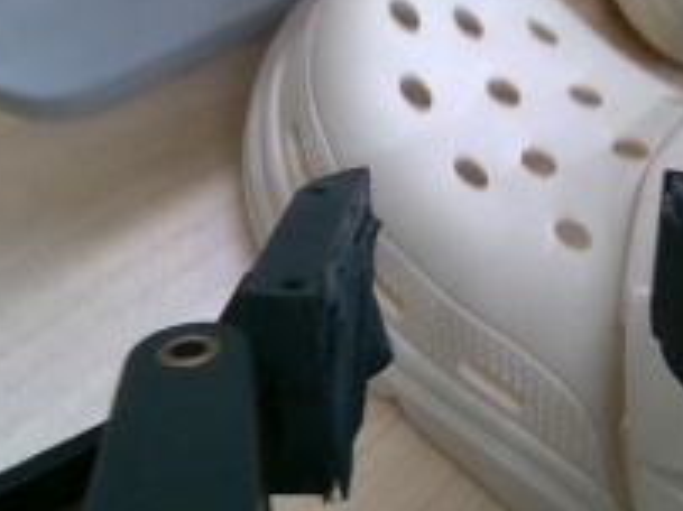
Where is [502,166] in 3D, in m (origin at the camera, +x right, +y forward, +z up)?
(0.038, 0.167, 0.021)

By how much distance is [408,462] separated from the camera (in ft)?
0.664

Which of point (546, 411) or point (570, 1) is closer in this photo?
point (546, 411)

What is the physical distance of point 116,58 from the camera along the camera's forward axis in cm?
21.9

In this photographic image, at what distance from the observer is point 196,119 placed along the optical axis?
0.755ft

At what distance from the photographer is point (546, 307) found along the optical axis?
156mm

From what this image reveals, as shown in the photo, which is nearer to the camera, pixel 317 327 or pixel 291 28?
pixel 317 327

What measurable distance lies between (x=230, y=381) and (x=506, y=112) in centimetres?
12.3

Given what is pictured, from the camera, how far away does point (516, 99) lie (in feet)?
0.576

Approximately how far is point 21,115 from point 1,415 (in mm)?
83

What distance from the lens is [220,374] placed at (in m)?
0.072

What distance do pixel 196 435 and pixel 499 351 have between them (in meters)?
0.110

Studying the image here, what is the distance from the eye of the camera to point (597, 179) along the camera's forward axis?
16.2 centimetres

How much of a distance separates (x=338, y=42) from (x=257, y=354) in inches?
4.67

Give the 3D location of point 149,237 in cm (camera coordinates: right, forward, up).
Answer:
(-5.2, 21.2, 0.5)

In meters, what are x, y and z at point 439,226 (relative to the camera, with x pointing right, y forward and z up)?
(0.023, 0.166, 0.007)

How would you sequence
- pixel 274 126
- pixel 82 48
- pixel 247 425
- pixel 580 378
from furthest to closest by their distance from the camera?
pixel 82 48 → pixel 274 126 → pixel 580 378 → pixel 247 425

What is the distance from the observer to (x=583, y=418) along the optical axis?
0.154 metres

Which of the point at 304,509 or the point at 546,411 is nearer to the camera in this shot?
the point at 546,411

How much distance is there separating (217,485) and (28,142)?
0.595ft

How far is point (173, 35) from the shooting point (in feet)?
0.747

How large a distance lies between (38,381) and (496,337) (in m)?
0.113

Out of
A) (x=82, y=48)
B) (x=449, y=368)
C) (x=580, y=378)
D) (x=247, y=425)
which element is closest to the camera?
(x=247, y=425)
